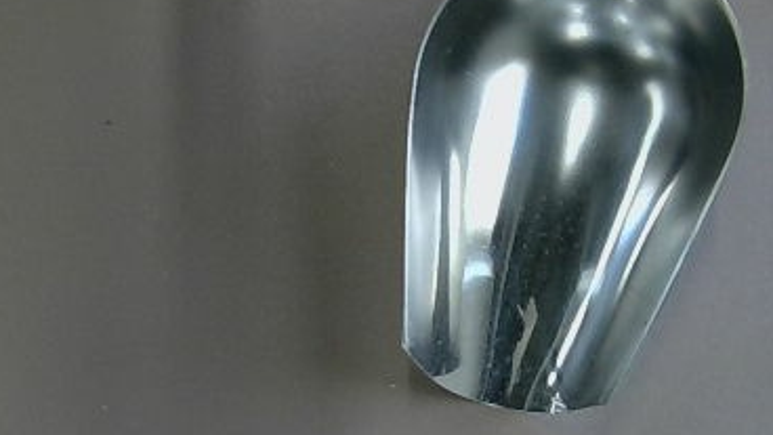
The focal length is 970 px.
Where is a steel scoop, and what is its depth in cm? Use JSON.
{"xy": [576, 95], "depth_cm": 29.8}
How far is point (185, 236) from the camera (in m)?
0.329
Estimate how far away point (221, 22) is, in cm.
32.9
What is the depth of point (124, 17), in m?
0.330
